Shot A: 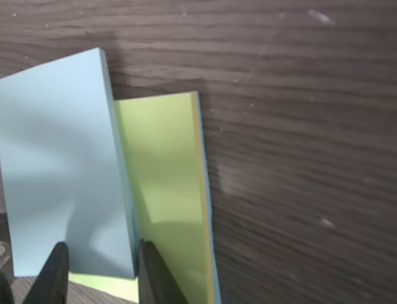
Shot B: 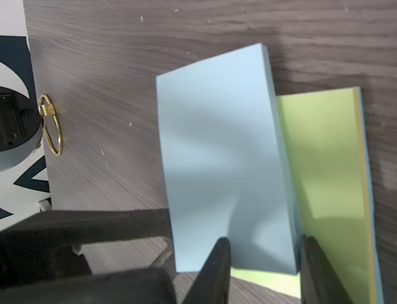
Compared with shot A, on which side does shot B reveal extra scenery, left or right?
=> left
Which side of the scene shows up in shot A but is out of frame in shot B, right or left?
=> right
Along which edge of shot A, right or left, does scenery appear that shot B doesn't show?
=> right
